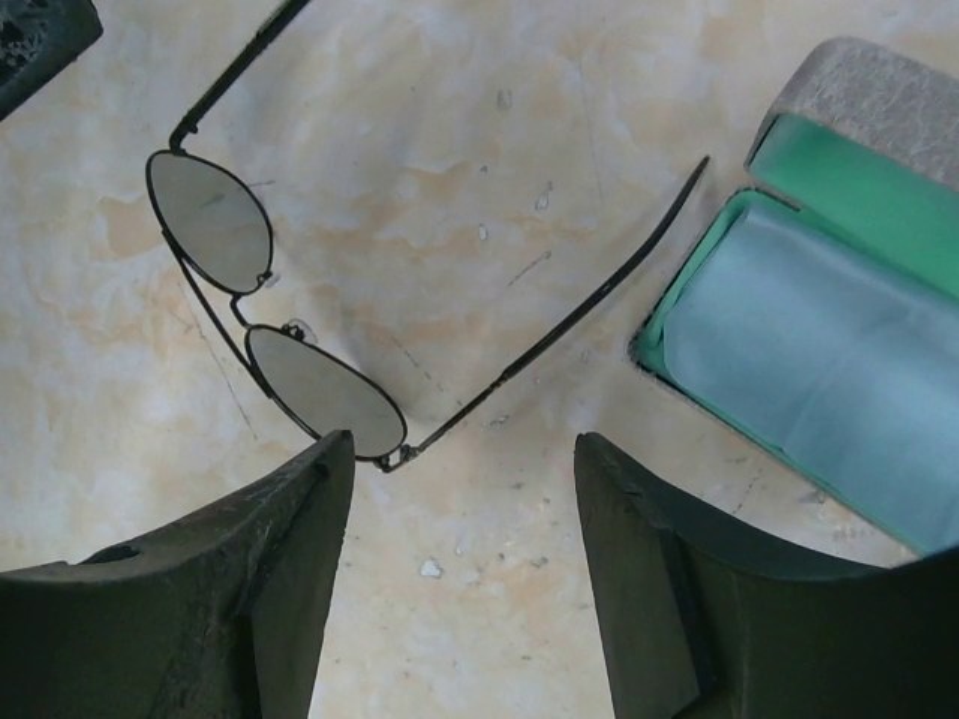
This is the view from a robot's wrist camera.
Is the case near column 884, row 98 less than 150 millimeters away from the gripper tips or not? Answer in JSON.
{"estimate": true}
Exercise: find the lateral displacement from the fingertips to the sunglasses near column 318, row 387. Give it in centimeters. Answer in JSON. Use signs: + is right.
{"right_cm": -5.1}
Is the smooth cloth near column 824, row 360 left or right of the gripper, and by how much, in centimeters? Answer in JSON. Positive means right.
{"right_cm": 10.9}
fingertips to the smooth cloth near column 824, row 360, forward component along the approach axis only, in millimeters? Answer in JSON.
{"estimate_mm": 34}
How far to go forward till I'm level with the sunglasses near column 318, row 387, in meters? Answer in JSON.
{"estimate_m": 0.042}
